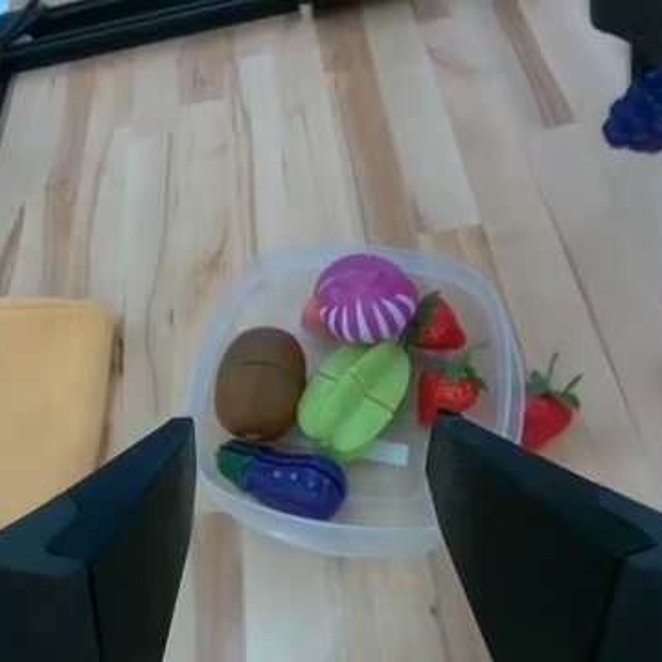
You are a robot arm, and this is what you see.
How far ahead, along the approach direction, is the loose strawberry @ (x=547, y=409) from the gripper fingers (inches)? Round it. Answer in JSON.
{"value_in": 7}
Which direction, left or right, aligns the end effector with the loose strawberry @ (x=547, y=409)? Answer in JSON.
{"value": "right"}
